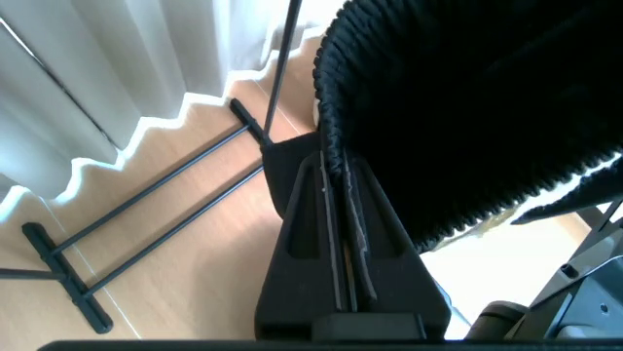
The z-distance from the camera to the spot at pixel 225,262 is 42.4 in.
The distance from the camera to the spot at pixel 458,291 is 47.1 in.
The camera's distance to the spot at pixel 201,76 comes out to 42.6 in.
The camera's distance to the spot at pixel 170,196 comes out to 43.3 in.
The camera is separated from the spot at pixel 125,128 by 40.3 in.
Going straight from the spot at pixel 170,196 to the spot at pixel 201,76 covers 16.9 in.
Going straight from the spot at pixel 225,262 to the spot at pixel 43,331 covers 21.6 in.
The spot at pixel 65,199 sits 40.0 in from the camera.
